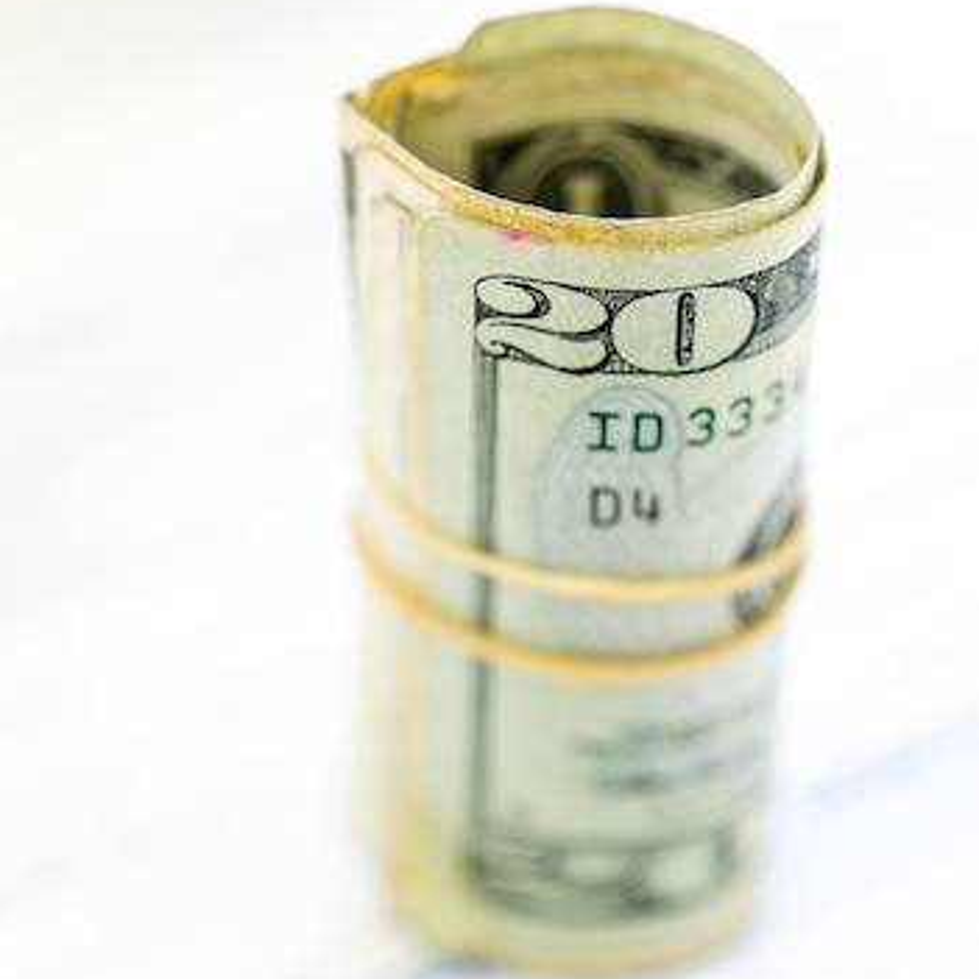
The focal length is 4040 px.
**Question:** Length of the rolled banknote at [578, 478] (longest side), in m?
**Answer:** 0.074 meters

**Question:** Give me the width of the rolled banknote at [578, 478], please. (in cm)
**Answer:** 3.3 centimeters

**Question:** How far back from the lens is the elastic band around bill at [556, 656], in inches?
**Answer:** 12.3 inches

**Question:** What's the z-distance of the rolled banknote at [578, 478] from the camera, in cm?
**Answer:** 30.4 centimeters

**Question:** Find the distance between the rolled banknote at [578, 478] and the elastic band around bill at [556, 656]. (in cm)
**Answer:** 1.7 centimeters

